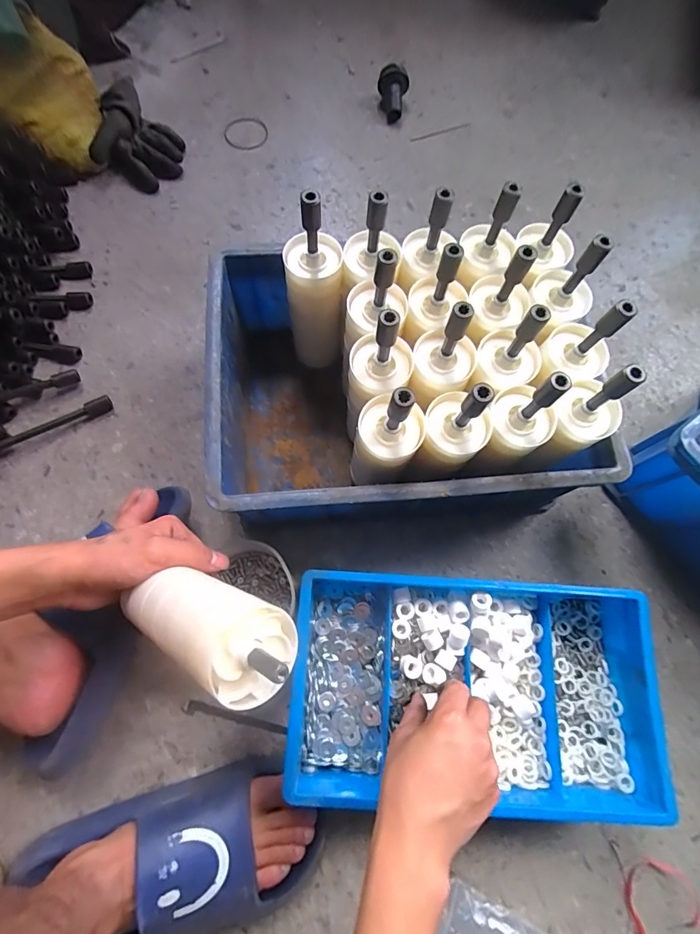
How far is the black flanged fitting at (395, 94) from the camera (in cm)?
73.1
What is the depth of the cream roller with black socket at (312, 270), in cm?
49.2
